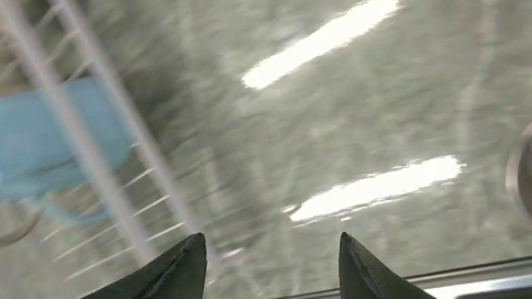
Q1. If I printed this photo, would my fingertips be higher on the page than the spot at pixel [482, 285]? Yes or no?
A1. yes

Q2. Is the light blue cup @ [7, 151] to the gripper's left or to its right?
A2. left

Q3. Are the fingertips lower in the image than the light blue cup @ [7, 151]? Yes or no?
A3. yes

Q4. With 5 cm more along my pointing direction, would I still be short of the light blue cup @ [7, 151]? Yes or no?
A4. yes

